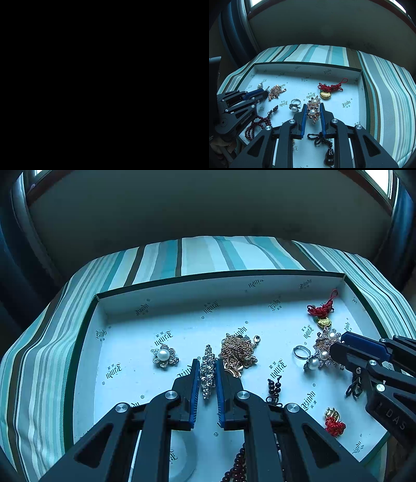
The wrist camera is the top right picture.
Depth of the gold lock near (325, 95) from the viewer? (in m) about 0.151m
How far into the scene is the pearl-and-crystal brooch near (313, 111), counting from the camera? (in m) about 0.112m
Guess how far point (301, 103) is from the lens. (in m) about 0.152m
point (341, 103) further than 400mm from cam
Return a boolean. false
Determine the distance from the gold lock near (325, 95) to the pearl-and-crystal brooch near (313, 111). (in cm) about 4.9cm
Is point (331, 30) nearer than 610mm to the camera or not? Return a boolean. true
